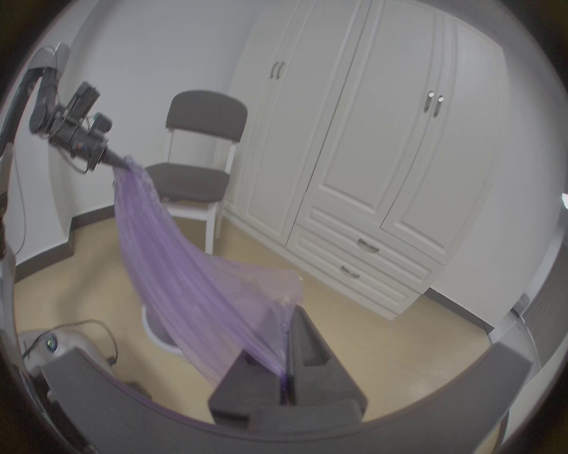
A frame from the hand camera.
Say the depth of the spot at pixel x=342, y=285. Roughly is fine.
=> The spot at pixel x=342, y=285 sits about 32 in away.
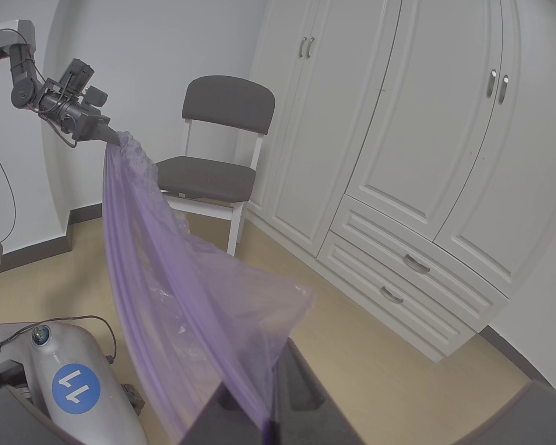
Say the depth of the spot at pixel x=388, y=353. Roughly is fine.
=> The spot at pixel x=388, y=353 sits about 25 in away.
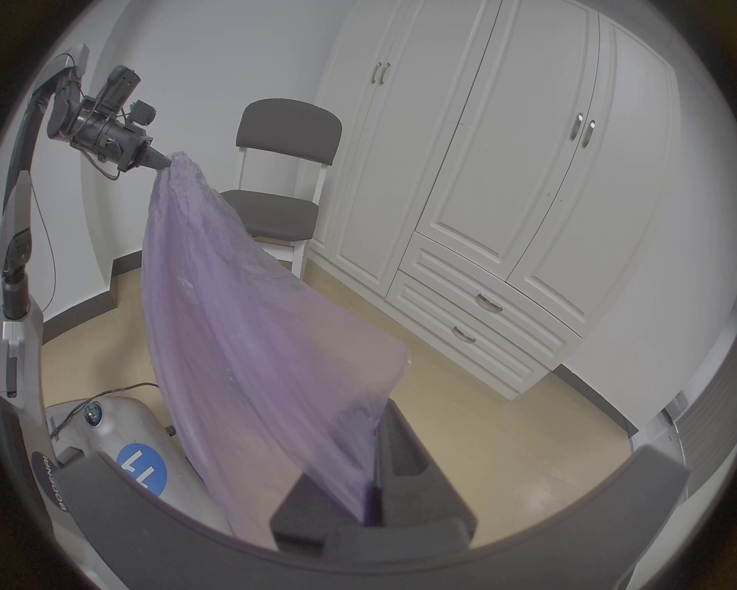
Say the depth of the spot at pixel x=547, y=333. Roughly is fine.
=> The spot at pixel x=547, y=333 sits about 23 in away.
